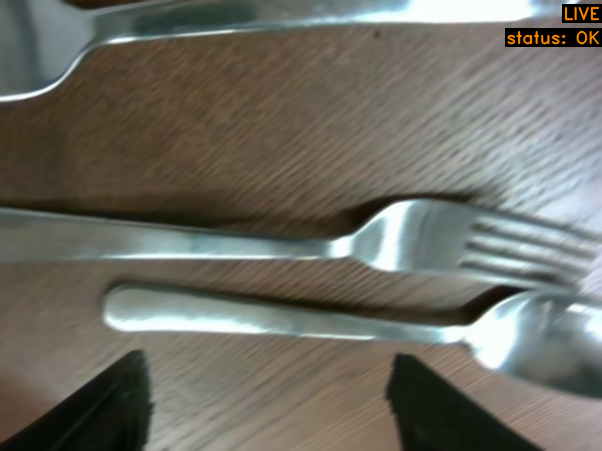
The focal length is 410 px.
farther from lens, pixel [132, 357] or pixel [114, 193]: pixel [114, 193]
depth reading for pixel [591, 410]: 188 millimetres
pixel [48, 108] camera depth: 102 millimetres
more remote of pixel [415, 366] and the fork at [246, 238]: the fork at [246, 238]
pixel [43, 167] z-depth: 108 millimetres
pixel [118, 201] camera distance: 116 millimetres
